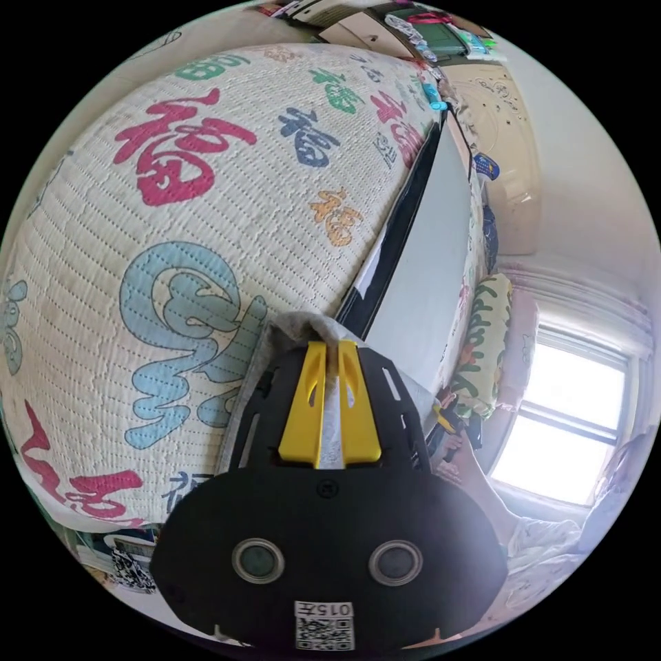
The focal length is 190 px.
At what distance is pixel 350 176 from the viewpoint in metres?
0.226

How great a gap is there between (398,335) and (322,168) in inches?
12.50

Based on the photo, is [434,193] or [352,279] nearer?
[352,279]

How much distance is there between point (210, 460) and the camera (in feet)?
0.600

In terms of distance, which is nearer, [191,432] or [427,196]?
[191,432]

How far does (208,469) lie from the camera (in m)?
0.182

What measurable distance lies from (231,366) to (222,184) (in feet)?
0.609

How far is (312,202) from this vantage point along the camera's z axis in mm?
201

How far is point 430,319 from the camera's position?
501 mm

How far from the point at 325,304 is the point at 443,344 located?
0.625m

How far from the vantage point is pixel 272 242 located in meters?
0.185

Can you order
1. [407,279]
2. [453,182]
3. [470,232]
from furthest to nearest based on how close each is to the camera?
[470,232] > [453,182] > [407,279]

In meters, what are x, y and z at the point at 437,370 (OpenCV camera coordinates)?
(0.415, 0.128, 0.699)

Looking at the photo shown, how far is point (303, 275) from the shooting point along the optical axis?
0.218 meters

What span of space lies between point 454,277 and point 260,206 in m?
0.745

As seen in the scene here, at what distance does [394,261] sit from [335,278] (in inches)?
5.58

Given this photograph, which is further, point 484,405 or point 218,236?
point 484,405

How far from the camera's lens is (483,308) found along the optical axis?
1.221 meters

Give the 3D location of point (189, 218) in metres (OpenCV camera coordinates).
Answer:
(-0.126, -0.104, 0.121)

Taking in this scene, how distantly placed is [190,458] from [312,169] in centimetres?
37.9

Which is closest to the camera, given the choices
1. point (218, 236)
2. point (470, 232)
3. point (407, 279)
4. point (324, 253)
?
point (218, 236)

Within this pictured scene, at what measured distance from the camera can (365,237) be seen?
27.1 cm

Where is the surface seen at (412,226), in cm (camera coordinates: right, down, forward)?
(16.8, -23.5, 34.9)
